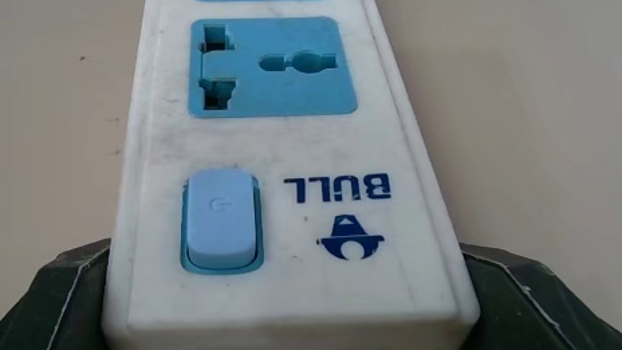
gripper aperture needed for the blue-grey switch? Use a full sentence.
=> Width-wise, the blue-grey switch comes in at 0.4 inches.
